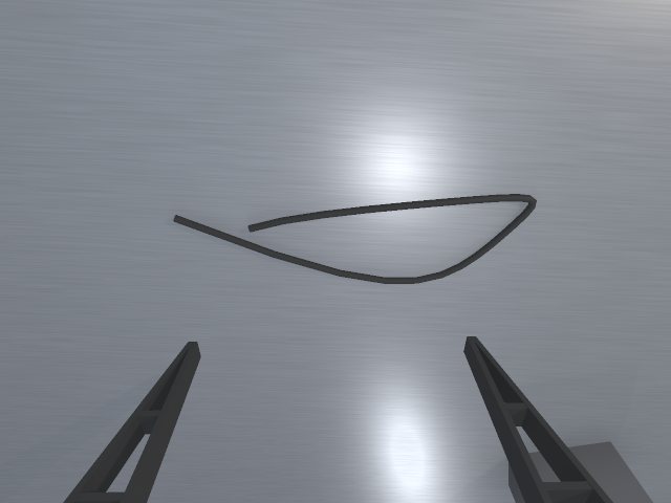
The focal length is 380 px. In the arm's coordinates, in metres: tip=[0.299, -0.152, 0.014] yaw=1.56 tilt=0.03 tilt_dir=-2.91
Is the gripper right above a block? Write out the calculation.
Block: pixel (600, 467)
Spot straight below the gripper: (331, 231)
Offset right in the image: about 0.206 m
Offset up in the image: about -0.197 m
Image right, in the arm's axes = (cos(yaw), sin(yaw)) = (cos(1.56), sin(1.56)) = (0.011, 1.000)
Image up, in the arm's axes = (-sin(yaw), cos(yaw)) = (-1.000, 0.011)
Move = offset right * image right + offset up * image up = 0.206 * (0.011, 1.000) + (-0.197) * (-1.000, 0.011) = (0.199, 0.204) m
Goal = tip + move = (0.299, -0.152) + (0.199, 0.204) = (0.498, 0.052) m
Length of the move = sqrt(0.199^2 + 0.204^2) = 0.285 m
Lined up (within 0.02 m)? 0.285 >= 0.02, so no
